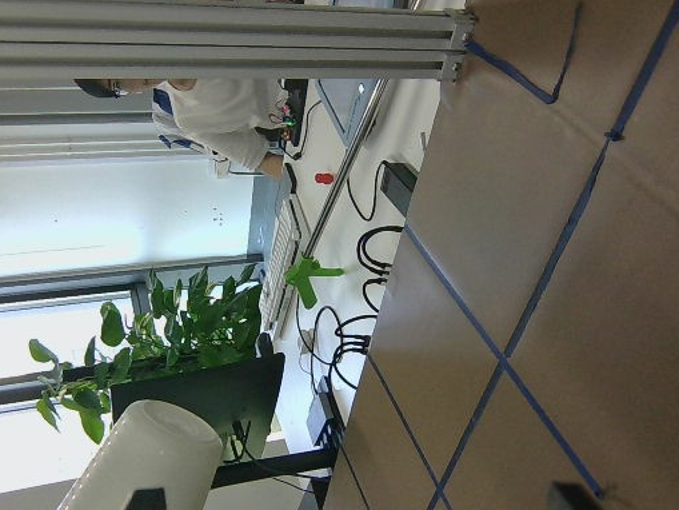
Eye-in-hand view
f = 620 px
Point (330, 108) is farther from the camera than point (488, 239) by 18.6 inches.
Point (296, 299) is farther from the camera than point (488, 266) by 32.8 inches.
Between point (319, 447) and point (330, 108), the distance is 27.8 inches.
Along the camera's viewing axis, point (319, 447) is 52.0 inches out.
